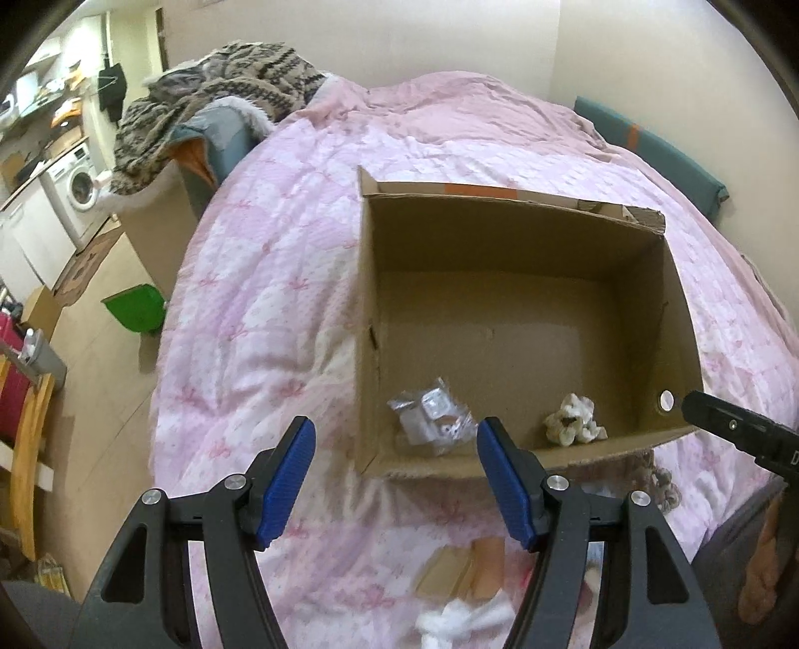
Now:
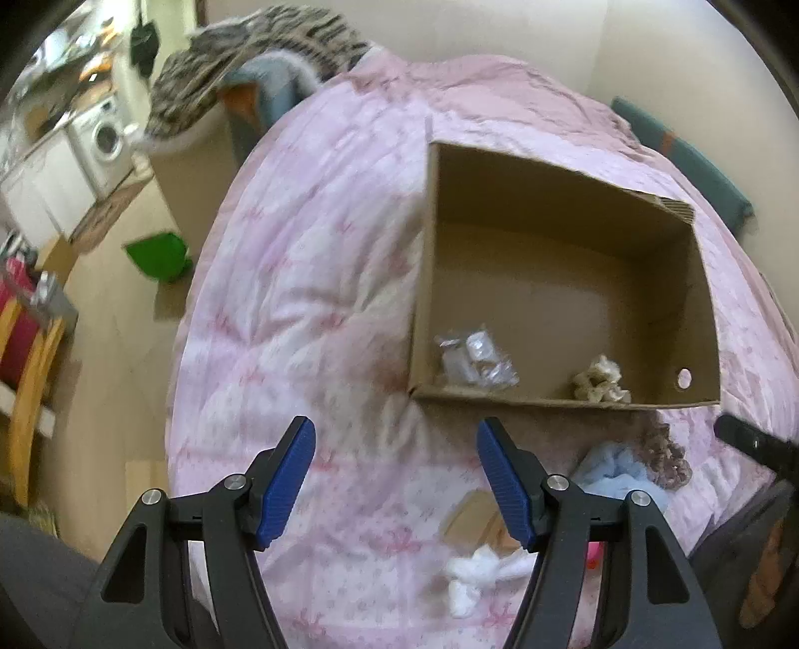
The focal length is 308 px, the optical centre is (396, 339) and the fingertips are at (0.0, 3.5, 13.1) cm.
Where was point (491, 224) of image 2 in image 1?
[442, 268]
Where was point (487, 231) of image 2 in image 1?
[439, 275]
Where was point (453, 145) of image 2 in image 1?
[389, 192]
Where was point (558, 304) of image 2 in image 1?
[521, 344]
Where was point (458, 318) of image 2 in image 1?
[412, 376]
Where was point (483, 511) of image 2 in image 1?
[453, 566]
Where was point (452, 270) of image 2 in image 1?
[404, 323]
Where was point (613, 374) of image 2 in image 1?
[584, 414]
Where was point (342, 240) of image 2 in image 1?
[296, 299]
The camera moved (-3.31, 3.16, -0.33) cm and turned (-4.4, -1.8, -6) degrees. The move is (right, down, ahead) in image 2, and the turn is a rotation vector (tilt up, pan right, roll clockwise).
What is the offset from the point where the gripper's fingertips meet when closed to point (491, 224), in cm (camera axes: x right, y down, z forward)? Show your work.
Match in image 1: (442, 268)
Lens distortion: too large to triangulate
Estimated depth ~ 29.1 cm
Right of the camera ~ 9.8 cm
Down from the camera ~ -11.8 cm
Offset = (right, down, depth) - fingertips = (9.8, -11.8, 29.1) - (0.0, 3.5, 13.1) = (9.8, -15.3, 16.0) cm
If I closed now, would that point be between the fingertips? no
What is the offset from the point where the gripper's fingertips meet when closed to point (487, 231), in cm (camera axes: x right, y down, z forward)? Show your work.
Match in image 1: (439, 275)
Lens distortion: too large to triangulate
Estimated depth ~ 29.5 cm
Right of the camera ~ 9.5 cm
Down from the camera ~ -11.2 cm
Offset = (right, down, depth) - fingertips = (9.5, -11.2, 29.5) - (0.0, 3.5, 13.1) = (9.5, -14.7, 16.4) cm
If I closed now, would that point be between the fingertips? no
